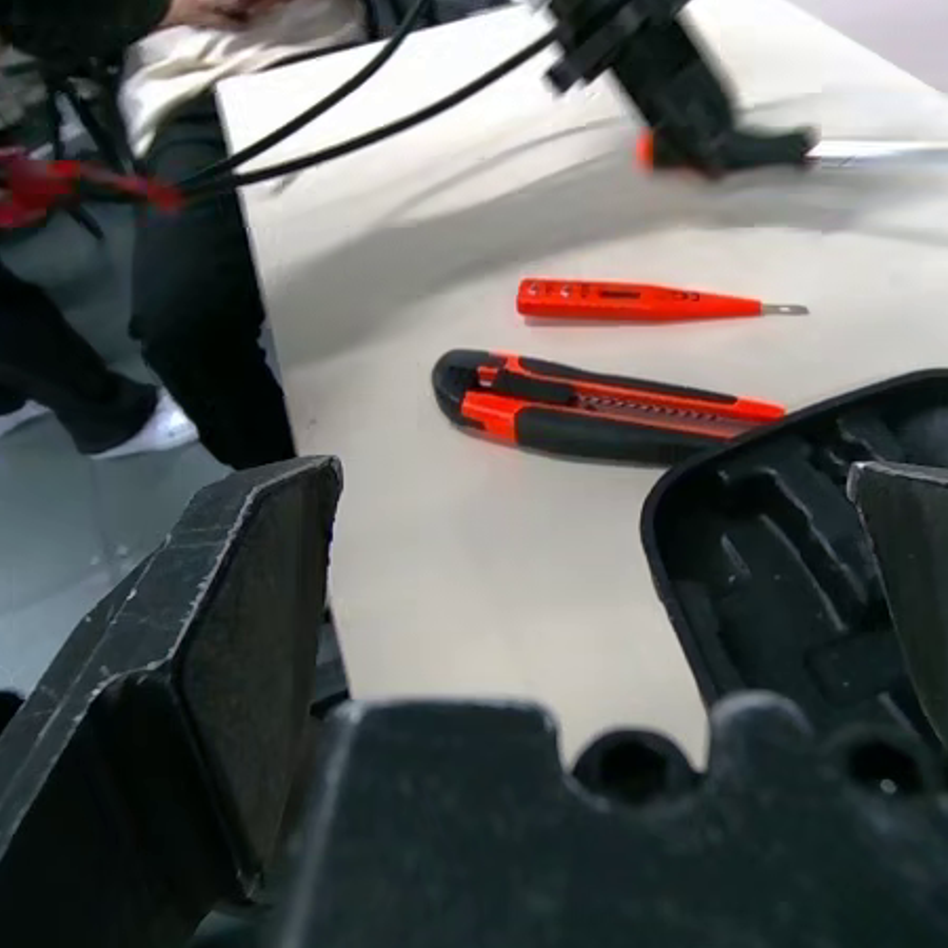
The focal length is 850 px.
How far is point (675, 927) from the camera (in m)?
0.039
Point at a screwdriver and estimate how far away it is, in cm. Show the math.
Position in the image: (544, 295)
Edge pixels: (517, 297), (807, 310)
Size in pixels = √((807 − 517)² + (310 − 297)²) = 290 px
True size ≈ 12.0 cm
Distance = focal length × true size ÷ size in pixels = 850 × 12.0 ÷ 290 = 35.2 cm
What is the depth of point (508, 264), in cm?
39.3
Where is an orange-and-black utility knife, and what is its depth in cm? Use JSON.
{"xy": [531, 401], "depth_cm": 30.9}
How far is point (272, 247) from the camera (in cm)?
43.4
